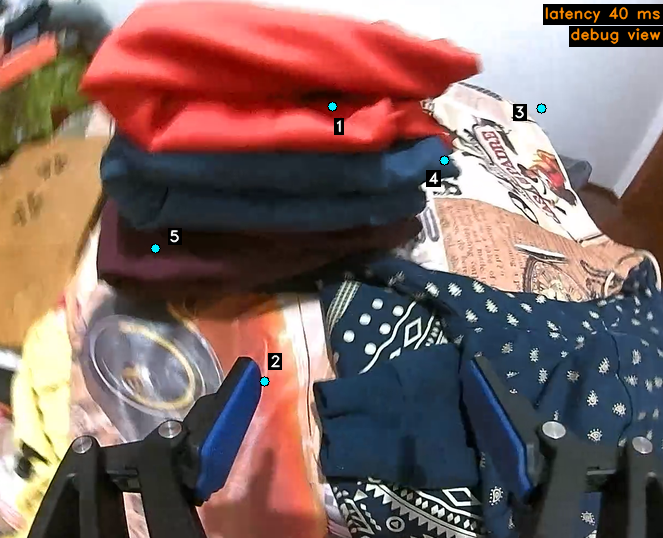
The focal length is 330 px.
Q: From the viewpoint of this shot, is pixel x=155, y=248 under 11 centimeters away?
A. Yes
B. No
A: B.
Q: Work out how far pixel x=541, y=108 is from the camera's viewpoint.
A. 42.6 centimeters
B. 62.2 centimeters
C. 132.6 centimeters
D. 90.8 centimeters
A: C.
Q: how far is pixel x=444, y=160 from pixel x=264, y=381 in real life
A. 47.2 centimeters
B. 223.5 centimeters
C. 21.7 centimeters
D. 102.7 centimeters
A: C.
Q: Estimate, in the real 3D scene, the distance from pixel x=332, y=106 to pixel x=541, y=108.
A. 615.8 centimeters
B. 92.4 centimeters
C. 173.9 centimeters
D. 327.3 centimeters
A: C.
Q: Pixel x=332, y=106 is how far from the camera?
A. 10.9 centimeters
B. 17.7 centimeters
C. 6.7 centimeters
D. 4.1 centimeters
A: B.
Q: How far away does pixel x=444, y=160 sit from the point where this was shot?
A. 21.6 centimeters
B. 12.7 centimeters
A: A.
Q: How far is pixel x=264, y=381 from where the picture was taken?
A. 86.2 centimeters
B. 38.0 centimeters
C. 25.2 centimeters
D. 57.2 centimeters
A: C.
